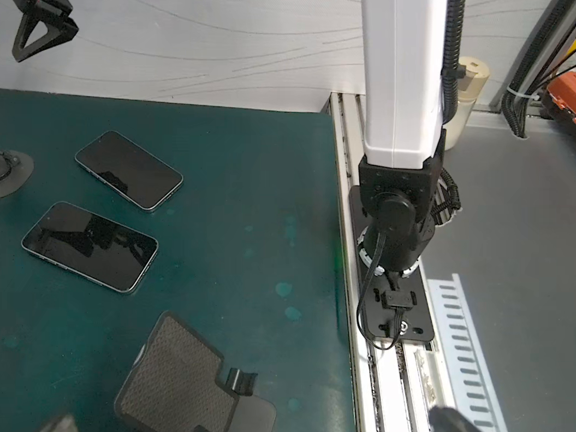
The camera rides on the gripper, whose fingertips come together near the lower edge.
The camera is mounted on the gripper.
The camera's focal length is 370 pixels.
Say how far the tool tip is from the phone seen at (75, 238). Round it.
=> 39 cm.
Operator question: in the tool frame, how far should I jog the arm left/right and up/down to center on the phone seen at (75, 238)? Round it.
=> Left by 21 cm; down by 12 cm.
